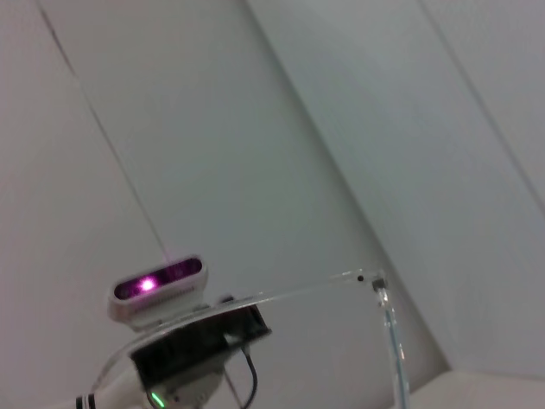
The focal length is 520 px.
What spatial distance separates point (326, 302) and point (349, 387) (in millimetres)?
154

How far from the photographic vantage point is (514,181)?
0.633 meters

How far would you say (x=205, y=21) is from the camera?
101.6 cm

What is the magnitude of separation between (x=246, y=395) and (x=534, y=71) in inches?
25.52

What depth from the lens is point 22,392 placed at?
798mm

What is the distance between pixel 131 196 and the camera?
90.9 centimetres

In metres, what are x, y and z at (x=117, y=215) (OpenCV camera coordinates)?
(-0.263, 0.019, 0.896)

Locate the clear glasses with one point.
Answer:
(377, 291)

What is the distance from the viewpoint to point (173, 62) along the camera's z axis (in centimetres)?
98.1

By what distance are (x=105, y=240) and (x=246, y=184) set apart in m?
0.263

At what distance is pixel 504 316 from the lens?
30.16 inches

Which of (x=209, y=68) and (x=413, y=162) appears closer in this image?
(x=413, y=162)

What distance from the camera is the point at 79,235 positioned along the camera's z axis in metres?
0.873

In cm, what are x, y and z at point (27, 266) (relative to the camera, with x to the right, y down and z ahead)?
(-38.9, 9.9, 84.3)

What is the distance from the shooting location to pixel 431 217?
819 mm

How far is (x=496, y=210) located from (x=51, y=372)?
69.2 cm

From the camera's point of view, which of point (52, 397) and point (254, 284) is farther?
point (254, 284)
